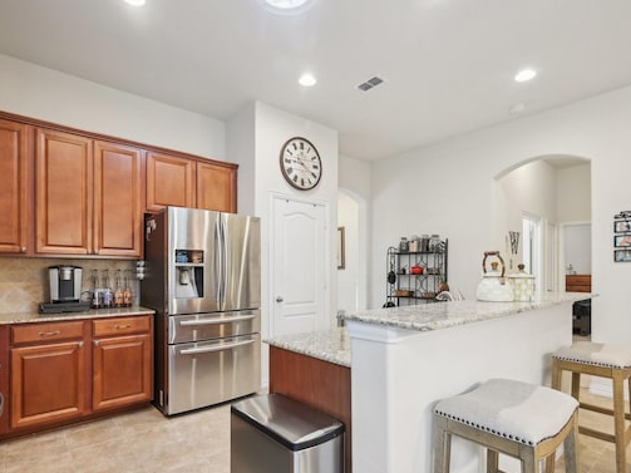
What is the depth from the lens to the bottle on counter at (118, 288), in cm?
353.9
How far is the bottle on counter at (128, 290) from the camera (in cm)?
365.0
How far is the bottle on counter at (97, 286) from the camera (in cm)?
341.4
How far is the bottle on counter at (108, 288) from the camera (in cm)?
347.4
